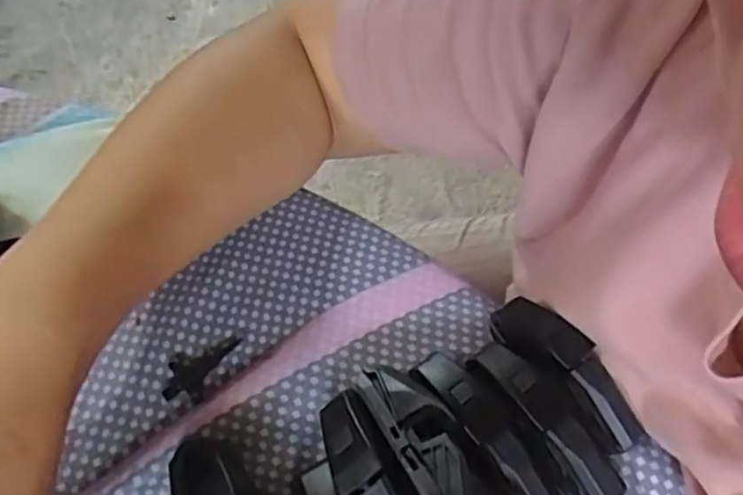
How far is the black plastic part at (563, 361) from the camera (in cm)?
27.5
